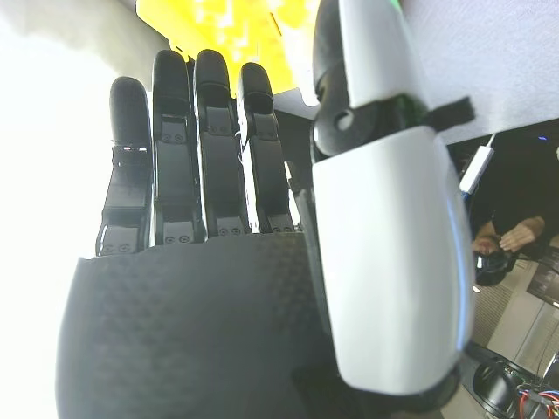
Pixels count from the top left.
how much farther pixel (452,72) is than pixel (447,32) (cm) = 6.1
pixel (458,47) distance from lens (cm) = 25.0
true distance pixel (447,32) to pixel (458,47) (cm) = 2.5
